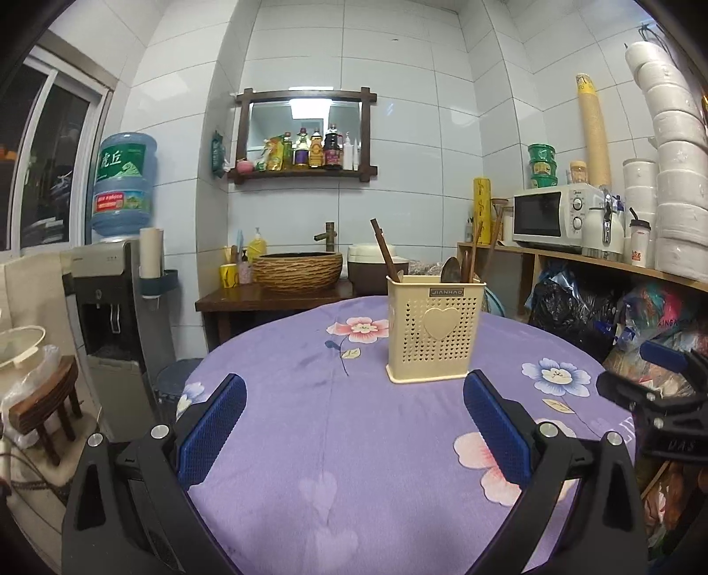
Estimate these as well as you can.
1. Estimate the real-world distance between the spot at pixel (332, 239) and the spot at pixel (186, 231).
68 cm
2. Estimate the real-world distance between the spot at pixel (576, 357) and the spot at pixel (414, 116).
146 cm
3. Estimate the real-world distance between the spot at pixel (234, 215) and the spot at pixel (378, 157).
82 cm
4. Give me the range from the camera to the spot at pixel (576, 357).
41 cm
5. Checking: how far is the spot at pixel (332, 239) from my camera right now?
129 cm
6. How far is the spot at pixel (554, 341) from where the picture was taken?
49 cm
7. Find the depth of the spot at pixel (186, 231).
88 cm
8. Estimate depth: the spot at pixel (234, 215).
126 cm
